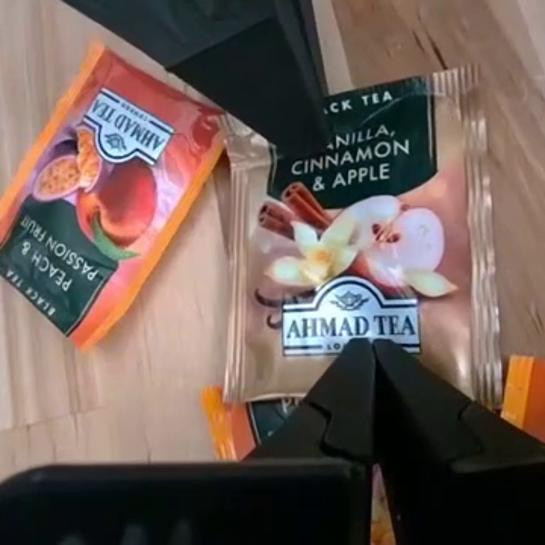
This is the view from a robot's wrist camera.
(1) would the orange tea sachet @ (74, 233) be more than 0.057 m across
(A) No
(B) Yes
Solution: (B)
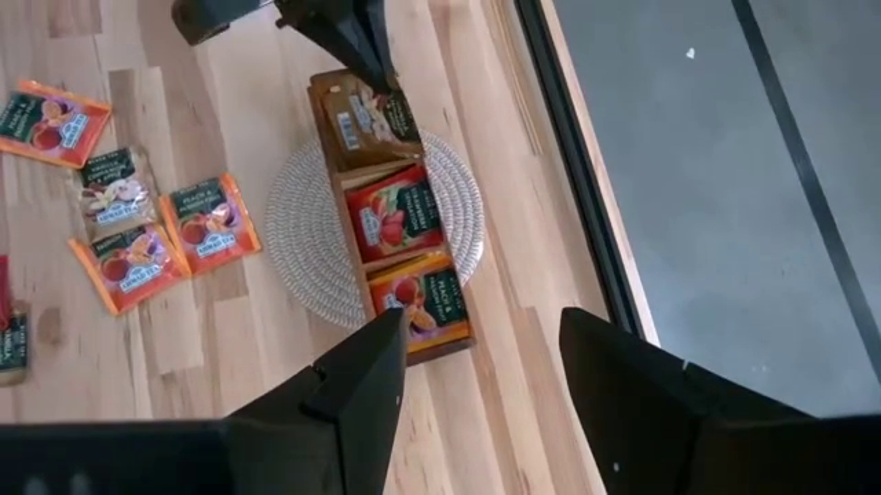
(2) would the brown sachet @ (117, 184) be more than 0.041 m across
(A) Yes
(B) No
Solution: (A)
